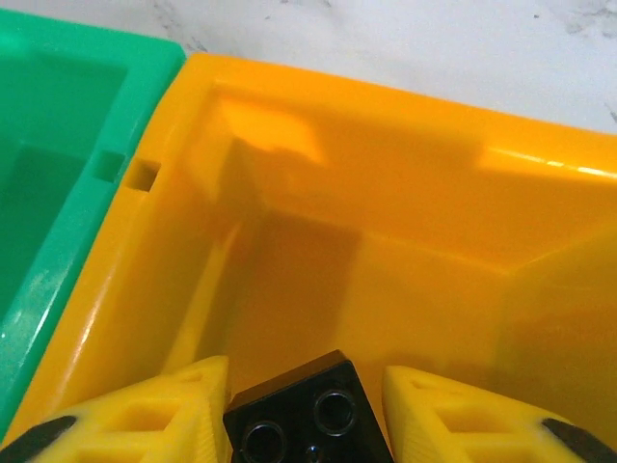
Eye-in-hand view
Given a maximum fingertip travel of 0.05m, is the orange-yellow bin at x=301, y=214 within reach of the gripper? No
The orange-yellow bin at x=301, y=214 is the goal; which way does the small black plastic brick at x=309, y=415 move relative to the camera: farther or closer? Farther
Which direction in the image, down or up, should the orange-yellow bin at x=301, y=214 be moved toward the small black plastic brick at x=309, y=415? Down
